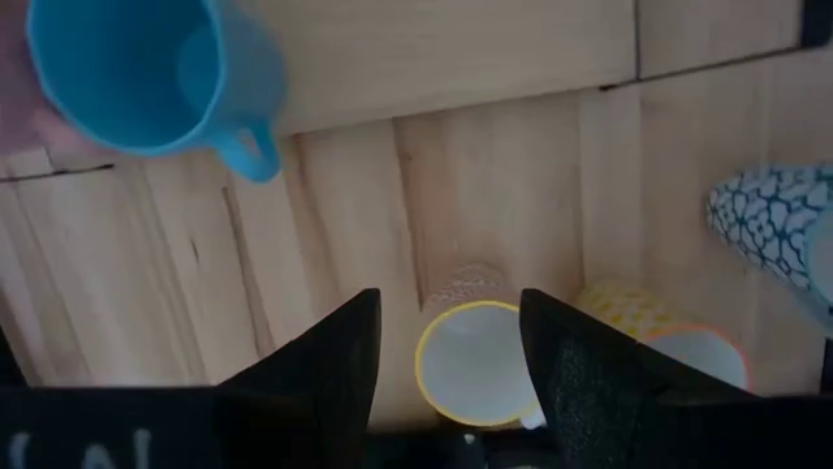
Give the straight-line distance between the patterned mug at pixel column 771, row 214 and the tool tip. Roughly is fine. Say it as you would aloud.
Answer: Twenty-six centimetres.
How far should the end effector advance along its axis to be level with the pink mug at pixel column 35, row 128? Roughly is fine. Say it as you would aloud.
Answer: Twelve centimetres.
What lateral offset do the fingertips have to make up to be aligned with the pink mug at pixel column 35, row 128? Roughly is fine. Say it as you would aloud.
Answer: Left by twenty centimetres.
